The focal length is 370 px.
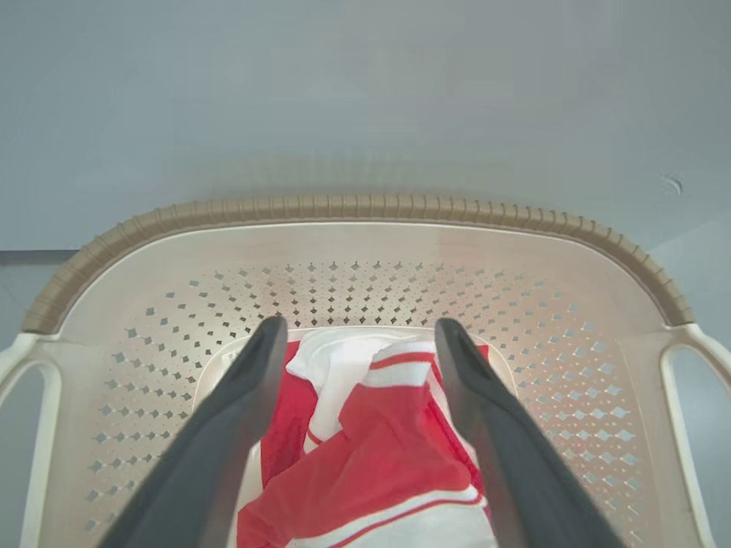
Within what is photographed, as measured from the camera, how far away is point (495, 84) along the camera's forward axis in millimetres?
163

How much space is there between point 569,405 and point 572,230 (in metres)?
0.096

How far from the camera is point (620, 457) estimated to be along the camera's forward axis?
162mm

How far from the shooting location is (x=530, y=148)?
20.9 cm

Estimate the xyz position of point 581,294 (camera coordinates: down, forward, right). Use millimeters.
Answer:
(10, 180, 107)

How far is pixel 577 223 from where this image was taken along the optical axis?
169mm

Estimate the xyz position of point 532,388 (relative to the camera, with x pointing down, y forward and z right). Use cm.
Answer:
(7.0, 22.0, 10.2)

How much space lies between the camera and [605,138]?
0.207 metres

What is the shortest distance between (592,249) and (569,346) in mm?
56

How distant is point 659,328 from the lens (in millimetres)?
151

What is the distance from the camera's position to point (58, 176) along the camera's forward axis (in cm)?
18.2

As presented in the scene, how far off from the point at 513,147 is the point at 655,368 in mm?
130

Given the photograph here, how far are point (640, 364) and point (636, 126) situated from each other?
0.130 m

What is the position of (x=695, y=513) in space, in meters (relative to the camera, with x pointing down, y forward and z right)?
(0.091, 0.129, 0.126)

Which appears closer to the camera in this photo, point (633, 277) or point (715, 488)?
point (633, 277)

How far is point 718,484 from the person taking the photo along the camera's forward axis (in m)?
0.275

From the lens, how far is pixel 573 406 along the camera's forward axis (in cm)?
19.1

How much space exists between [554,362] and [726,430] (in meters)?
0.239
